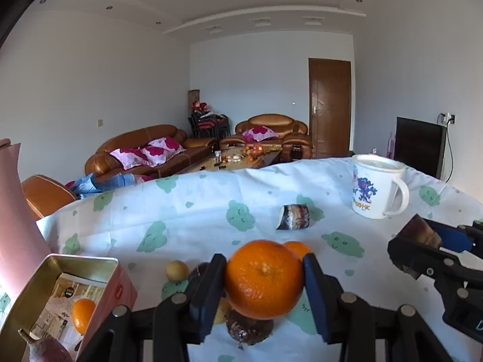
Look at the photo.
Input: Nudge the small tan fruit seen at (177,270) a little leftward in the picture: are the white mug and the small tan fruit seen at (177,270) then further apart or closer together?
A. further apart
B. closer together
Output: A
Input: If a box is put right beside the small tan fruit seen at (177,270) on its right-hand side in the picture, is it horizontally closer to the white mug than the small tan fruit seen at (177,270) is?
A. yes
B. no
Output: A
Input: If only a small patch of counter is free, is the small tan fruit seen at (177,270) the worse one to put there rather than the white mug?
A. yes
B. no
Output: B
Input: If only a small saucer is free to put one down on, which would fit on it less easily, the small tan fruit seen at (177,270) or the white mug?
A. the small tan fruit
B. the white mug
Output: B
